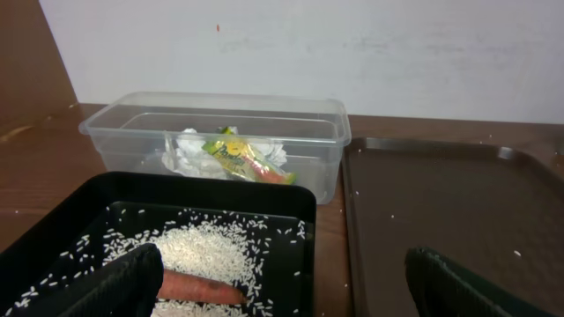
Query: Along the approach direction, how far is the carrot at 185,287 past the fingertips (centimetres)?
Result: 10.1
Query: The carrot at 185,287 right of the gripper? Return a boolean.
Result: false
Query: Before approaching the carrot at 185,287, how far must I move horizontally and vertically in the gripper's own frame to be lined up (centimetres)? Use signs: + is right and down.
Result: [-8.5, 13.7]
